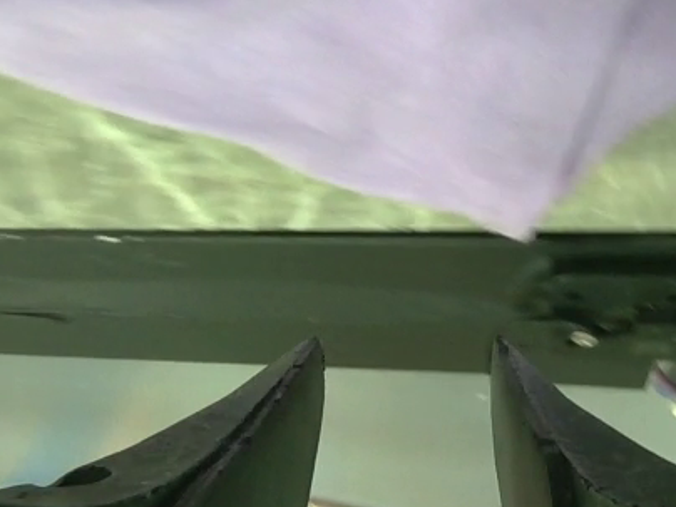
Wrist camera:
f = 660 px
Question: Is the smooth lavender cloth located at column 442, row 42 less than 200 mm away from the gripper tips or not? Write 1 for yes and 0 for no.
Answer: 1

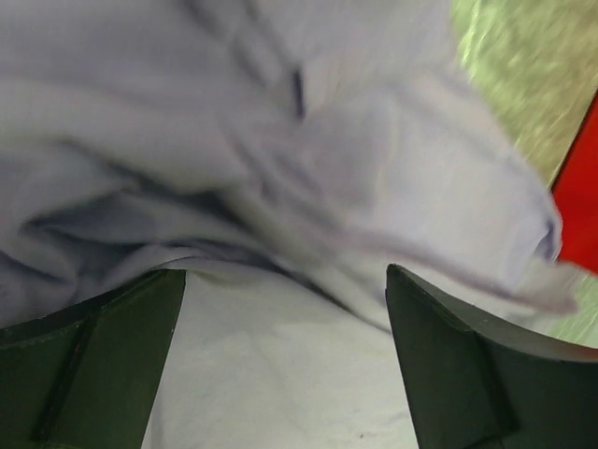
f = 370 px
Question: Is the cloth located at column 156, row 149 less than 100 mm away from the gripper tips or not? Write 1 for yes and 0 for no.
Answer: 1

